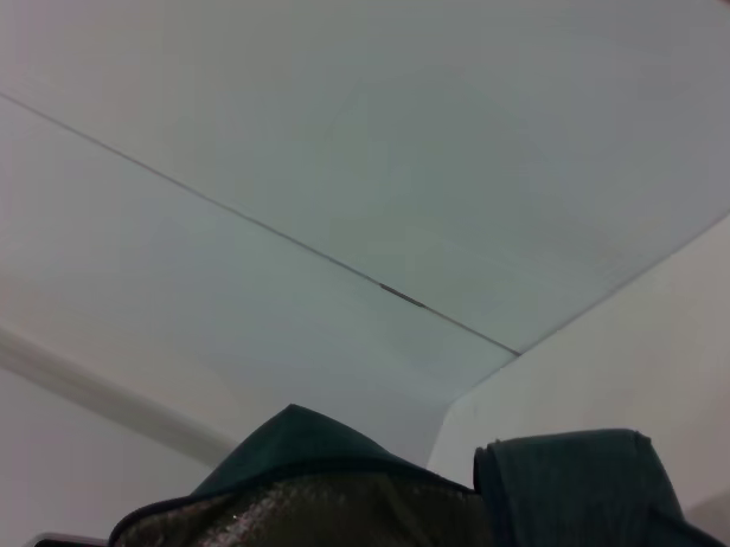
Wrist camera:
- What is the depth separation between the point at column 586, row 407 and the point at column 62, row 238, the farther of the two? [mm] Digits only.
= 232
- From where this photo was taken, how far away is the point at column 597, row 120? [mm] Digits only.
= 430
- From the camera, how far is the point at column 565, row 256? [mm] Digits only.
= 544
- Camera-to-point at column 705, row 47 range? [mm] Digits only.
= 372
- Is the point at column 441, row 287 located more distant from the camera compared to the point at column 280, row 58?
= yep
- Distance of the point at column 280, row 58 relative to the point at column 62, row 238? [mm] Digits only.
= 431
